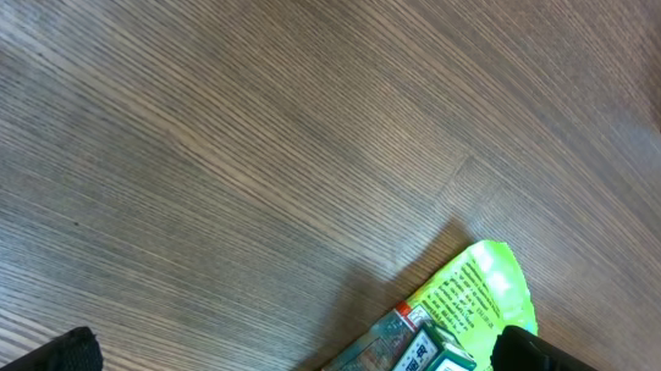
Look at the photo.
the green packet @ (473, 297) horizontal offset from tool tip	Right: 11.9 cm
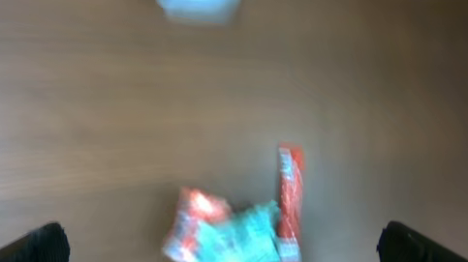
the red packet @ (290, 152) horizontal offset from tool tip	Right: 8.9 cm
